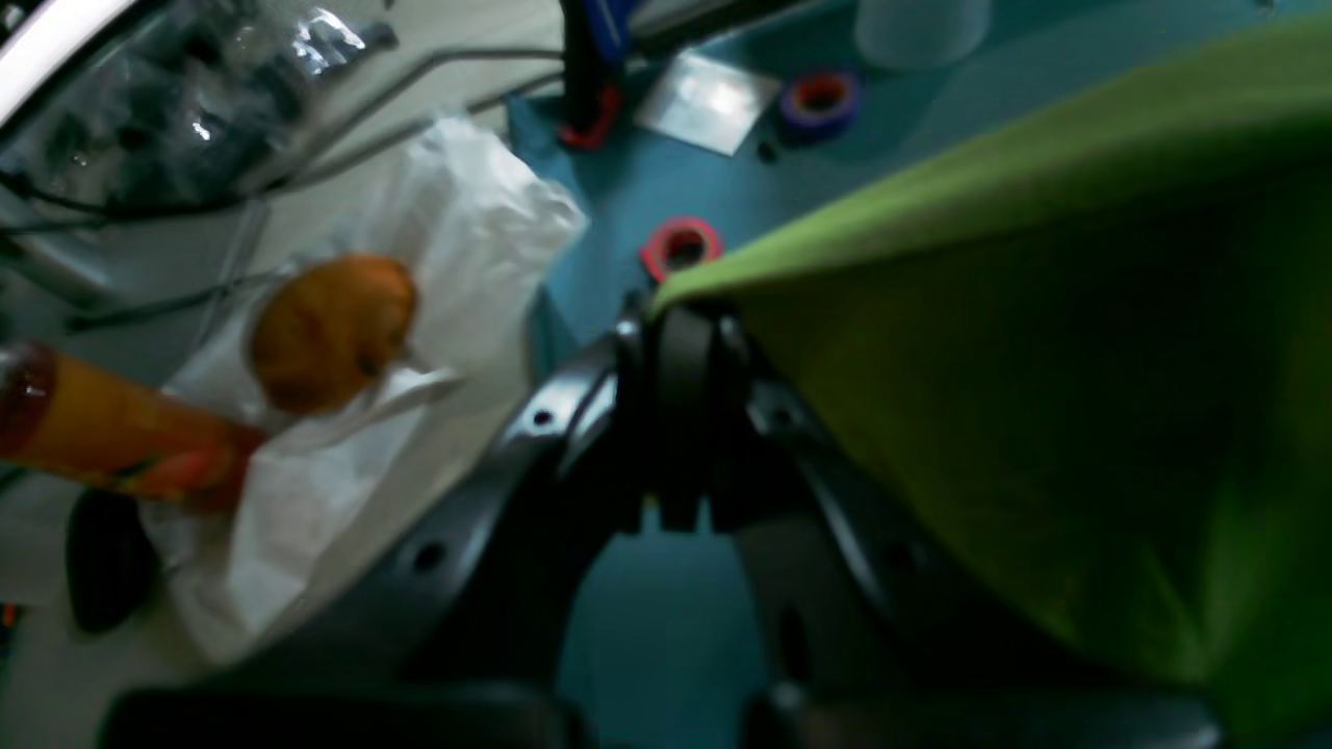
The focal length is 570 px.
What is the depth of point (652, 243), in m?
0.364
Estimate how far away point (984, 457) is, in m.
0.249
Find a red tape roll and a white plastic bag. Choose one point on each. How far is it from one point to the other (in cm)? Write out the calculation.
Red tape roll: at (681, 248), depth: about 36.4 cm
White plastic bag: at (417, 344), depth: about 33.9 cm
Gap across the image: about 17.0 cm
Depth gap = 36.4 - 33.9 = 2.5 cm
Distance = sqrt(gap across the image^2 + depth gap^2) = sqrt(17.0^2 + 2.5^2) = 17.2 cm
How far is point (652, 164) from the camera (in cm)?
41.0
